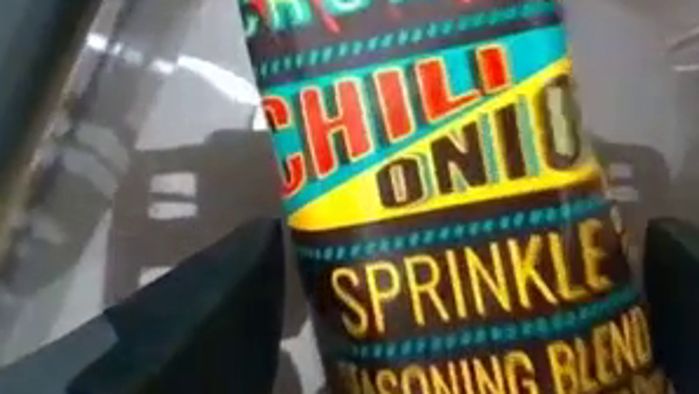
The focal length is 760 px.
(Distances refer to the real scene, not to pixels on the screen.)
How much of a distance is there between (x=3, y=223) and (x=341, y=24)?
8.3 cm

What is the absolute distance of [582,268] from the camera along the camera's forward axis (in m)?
0.084

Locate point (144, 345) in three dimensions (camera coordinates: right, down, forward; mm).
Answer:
(-18, 13, 70)

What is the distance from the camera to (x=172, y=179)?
13.4cm

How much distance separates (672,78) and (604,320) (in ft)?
0.208

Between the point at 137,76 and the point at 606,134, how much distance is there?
0.083m

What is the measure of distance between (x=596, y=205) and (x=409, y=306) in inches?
0.96

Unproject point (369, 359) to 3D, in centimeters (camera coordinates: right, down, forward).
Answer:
(0.2, 1.8, 8.9)

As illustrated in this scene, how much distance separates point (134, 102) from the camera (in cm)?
13.2

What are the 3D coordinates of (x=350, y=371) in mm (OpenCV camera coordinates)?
(0, 20, 91)

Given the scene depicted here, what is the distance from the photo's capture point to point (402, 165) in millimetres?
83

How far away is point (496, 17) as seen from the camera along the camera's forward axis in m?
0.080

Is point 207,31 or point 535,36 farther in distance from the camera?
point 207,31

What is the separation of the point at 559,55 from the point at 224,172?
68 mm

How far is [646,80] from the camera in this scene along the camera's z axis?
0.130m

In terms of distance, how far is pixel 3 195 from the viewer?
0.442 feet

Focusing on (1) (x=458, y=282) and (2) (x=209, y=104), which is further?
(2) (x=209, y=104)

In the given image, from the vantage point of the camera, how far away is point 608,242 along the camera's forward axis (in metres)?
0.087

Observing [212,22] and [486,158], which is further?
[212,22]

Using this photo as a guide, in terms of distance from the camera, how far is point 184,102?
0.132 m

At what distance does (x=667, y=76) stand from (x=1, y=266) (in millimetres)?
121
